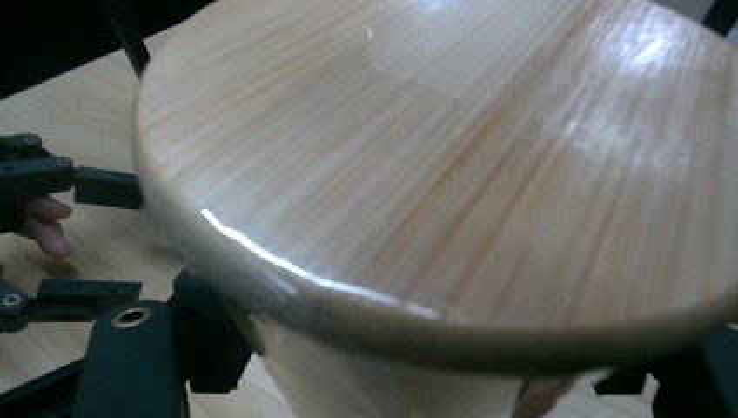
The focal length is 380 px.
The distance between the camera and the spot at (40, 157) comes out to 18.6cm.
The distance between the camera and the spot at (53, 138) comes out to 35.5cm.
The estimated distance from the spot at (53, 138) to the spot at (40, 157) is 22.1cm.
